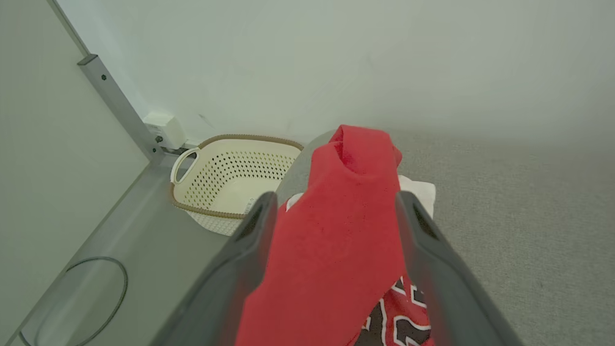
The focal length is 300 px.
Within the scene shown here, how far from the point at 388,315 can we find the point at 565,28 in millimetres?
432

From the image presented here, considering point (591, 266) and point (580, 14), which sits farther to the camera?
point (580, 14)

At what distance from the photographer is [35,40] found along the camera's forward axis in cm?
55.2

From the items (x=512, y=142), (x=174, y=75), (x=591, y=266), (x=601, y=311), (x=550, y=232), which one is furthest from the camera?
(x=174, y=75)

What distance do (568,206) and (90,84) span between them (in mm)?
858

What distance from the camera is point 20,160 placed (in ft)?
1.876

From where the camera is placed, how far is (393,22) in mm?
439

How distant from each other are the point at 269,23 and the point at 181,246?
0.576 meters

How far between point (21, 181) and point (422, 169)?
2.349 feet

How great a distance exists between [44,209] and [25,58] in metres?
0.291

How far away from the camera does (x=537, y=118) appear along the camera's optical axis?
0.447 meters

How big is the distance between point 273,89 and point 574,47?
19.69 inches

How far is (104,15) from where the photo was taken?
639 mm

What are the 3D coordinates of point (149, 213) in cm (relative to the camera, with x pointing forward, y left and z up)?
(88.5, 45.0, -11.5)

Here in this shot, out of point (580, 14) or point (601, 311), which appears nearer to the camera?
point (601, 311)

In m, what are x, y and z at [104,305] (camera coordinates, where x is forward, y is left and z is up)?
(0.699, 0.459, -0.300)

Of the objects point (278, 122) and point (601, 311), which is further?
point (278, 122)

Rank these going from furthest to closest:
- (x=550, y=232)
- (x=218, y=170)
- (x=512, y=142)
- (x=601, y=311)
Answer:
1. (x=218, y=170)
2. (x=512, y=142)
3. (x=550, y=232)
4. (x=601, y=311)

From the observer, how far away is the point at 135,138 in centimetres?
77.7

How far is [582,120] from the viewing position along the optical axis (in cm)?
42.2

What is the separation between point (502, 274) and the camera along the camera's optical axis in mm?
258

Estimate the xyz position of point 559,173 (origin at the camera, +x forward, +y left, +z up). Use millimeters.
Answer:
(331, -303, -1)

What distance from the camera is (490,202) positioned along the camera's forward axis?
12.39 inches
